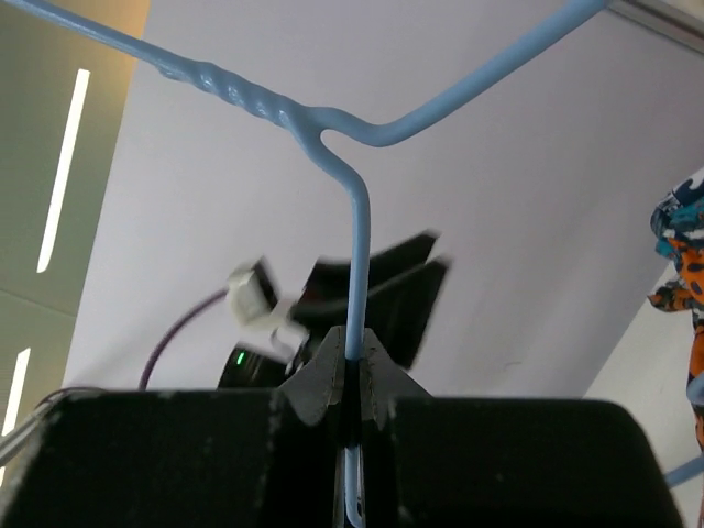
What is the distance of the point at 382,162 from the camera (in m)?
0.714

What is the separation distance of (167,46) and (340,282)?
20.55 inches

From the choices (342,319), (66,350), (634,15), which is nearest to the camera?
(342,319)

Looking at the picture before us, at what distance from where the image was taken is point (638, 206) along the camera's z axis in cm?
73.4

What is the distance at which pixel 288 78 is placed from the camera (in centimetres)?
66.8

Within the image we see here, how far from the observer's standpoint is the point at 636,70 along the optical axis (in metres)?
0.666

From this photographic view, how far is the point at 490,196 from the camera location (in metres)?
0.733

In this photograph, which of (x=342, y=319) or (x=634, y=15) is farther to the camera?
(x=634, y=15)

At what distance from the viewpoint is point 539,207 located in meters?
0.737

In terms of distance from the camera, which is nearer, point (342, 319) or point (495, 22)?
point (342, 319)

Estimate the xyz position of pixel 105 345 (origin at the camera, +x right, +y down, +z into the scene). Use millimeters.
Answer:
(-490, 146, 835)

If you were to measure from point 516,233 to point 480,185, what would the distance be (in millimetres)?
110

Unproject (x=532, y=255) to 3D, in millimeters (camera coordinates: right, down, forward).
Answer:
(315, -27, 766)

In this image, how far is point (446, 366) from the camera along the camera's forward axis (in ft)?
2.765

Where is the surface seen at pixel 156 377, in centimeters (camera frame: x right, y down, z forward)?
(-39.7, 21.2, 85.4)

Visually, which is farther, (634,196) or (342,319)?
(634,196)

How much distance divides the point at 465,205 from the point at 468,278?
0.135 metres

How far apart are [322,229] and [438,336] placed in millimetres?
299

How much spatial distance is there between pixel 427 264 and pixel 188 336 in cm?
63.5

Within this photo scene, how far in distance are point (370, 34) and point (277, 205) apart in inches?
11.98

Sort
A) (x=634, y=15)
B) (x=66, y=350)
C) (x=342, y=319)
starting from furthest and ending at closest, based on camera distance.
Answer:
(x=66, y=350) → (x=634, y=15) → (x=342, y=319)

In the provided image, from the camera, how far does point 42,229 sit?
31.19 inches

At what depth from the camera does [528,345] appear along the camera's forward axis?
0.825m
